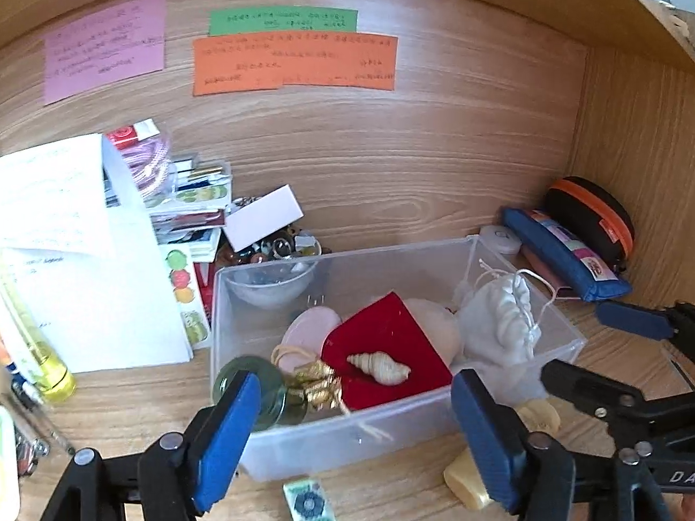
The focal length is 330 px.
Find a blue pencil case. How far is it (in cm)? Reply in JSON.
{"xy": [554, 244], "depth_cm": 36.3}
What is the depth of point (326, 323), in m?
0.23
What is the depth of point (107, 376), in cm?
24.0
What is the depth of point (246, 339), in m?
0.29
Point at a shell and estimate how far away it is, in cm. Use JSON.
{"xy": [379, 365], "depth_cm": 19.4}
